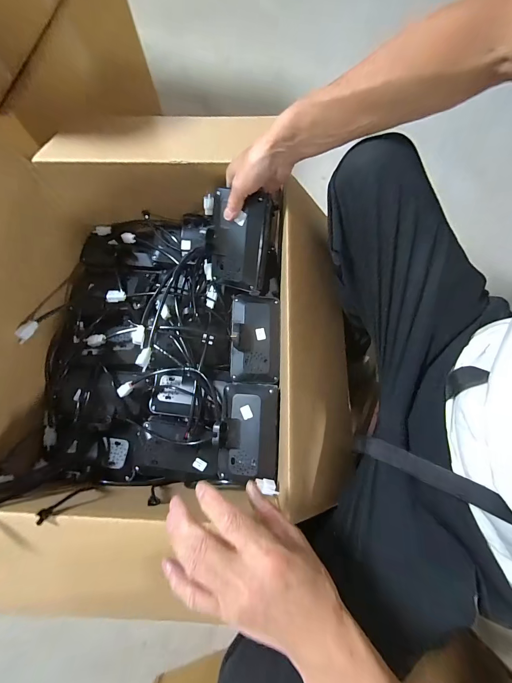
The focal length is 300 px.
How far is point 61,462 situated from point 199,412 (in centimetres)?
23.8

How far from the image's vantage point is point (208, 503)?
0.253m

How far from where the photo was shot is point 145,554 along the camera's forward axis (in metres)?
0.374

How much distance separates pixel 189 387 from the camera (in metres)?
0.549

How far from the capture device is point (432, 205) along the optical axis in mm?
418

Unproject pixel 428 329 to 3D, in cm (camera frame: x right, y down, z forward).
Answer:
(26.2, -1.8, 45.2)

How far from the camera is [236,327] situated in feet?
1.716

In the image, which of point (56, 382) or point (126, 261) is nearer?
point (56, 382)

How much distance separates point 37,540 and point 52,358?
29.6 cm

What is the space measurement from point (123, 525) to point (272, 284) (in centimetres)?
46.6

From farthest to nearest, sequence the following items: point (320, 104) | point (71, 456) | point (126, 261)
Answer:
point (126, 261), point (71, 456), point (320, 104)

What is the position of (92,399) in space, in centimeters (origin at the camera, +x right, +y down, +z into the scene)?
(-28.9, 10.2, 52.6)

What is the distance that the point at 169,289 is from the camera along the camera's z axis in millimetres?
542

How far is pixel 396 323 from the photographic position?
459 mm

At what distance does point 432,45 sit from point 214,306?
441mm

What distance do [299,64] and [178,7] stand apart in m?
0.600

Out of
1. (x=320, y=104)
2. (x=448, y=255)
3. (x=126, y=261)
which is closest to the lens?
(x=320, y=104)

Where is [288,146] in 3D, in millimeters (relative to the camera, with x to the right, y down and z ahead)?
(43, -253, 385)

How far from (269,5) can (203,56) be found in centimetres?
34.0

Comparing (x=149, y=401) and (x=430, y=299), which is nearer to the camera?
(x=430, y=299)

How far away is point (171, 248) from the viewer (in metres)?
0.592

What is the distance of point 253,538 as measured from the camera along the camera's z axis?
0.237 m

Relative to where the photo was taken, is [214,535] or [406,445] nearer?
[214,535]
